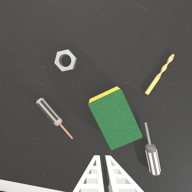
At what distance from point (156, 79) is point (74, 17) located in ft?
0.57

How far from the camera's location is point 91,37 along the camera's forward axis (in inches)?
9.14

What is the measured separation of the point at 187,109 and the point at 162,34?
141 millimetres

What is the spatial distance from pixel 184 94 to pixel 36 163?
0.32m

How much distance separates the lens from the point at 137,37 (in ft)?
0.76

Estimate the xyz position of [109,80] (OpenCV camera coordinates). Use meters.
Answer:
(0.024, -0.028, 0.245)

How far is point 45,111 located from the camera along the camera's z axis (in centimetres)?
23.9

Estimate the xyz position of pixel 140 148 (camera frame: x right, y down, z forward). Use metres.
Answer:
(0.087, 0.104, 0.270)

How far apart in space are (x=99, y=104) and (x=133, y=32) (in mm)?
134

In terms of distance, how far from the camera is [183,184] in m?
0.28

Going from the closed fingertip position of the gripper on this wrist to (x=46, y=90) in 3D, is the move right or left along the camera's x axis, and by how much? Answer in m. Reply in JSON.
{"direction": "left", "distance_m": 0.098}

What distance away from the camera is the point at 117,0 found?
222 mm

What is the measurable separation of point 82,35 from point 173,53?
15.7cm

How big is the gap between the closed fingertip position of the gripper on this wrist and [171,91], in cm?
19.8

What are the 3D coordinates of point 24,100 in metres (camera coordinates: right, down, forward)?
(-0.135, 0.008, 0.253)

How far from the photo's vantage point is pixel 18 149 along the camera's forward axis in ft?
0.89

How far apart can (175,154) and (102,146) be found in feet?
0.47

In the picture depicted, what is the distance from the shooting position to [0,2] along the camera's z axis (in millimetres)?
222

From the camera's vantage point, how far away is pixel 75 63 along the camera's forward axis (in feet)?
0.78

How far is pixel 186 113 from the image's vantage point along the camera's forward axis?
0.840 ft
